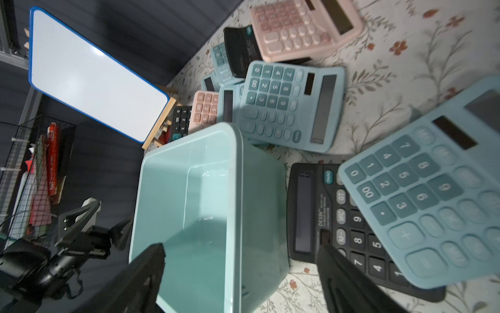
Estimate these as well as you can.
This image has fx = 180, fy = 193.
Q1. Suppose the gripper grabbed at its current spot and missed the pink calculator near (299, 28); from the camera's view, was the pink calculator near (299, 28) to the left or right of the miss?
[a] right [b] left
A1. a

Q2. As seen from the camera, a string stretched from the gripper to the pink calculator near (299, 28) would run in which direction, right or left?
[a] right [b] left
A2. a

